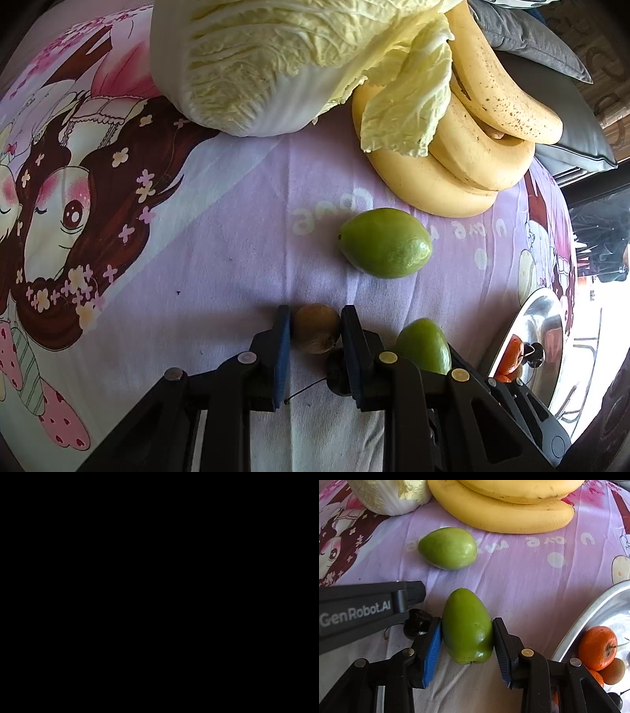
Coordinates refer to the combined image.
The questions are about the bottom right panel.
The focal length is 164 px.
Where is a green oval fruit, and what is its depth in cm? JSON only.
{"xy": [467, 627], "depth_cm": 9.8}
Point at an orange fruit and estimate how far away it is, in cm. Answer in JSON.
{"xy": [595, 646], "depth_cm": 8.5}
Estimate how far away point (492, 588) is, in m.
0.141
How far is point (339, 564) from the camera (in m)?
0.182
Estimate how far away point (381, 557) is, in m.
0.171
